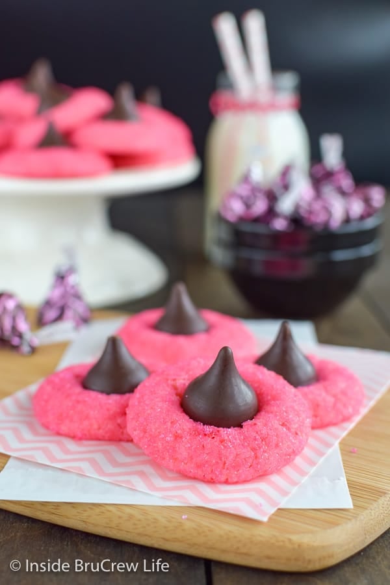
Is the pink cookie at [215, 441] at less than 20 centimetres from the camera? nope
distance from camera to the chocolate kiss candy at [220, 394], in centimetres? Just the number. 39.6
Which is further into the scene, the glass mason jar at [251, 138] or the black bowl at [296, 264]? glass mason jar
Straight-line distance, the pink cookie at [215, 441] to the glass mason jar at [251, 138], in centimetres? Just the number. 27.5
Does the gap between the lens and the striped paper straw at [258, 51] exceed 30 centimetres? yep
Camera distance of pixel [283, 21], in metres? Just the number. 0.845
